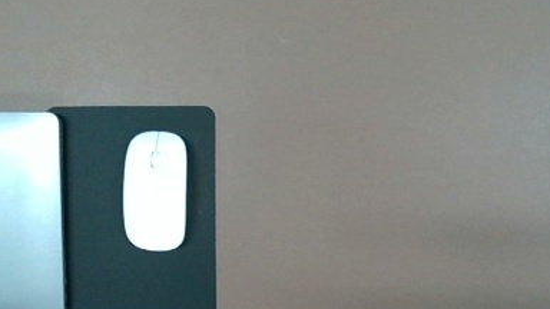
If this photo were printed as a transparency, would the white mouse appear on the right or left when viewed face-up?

left

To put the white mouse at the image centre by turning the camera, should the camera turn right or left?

left

